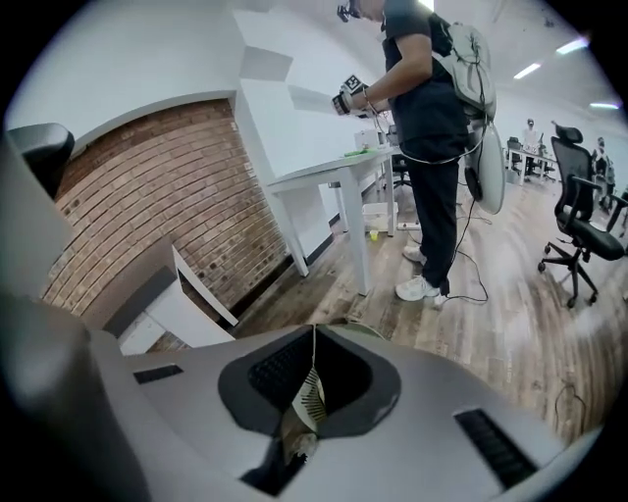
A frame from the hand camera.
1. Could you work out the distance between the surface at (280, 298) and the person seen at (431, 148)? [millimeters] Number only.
1141
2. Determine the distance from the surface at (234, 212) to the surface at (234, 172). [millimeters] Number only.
265
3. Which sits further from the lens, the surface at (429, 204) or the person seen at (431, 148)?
surface at (429, 204)
